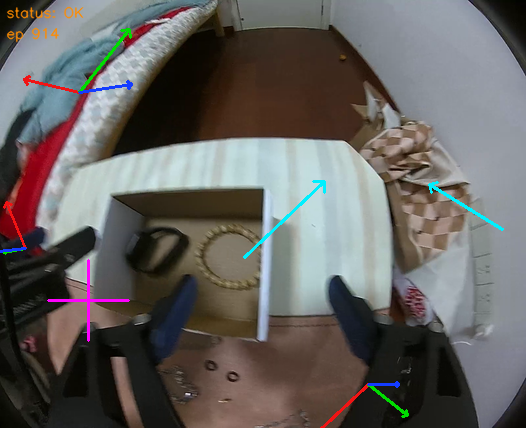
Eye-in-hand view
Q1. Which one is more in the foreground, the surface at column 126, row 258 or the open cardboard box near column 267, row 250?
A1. open cardboard box near column 267, row 250

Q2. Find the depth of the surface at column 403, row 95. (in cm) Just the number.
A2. 63.6

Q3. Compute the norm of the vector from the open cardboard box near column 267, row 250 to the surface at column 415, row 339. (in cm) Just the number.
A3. 11.1

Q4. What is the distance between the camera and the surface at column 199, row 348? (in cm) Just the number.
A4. 18.6

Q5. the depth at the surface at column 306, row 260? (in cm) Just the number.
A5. 20.6

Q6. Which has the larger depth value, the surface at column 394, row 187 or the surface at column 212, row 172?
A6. surface at column 394, row 187

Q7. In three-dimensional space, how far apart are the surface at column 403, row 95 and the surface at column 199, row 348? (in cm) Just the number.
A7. 114.4

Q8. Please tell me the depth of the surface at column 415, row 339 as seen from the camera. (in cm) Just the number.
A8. 5.4

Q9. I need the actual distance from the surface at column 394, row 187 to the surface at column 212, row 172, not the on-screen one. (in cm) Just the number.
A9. 44.9

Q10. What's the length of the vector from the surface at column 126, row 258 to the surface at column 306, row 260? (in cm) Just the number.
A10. 20.4

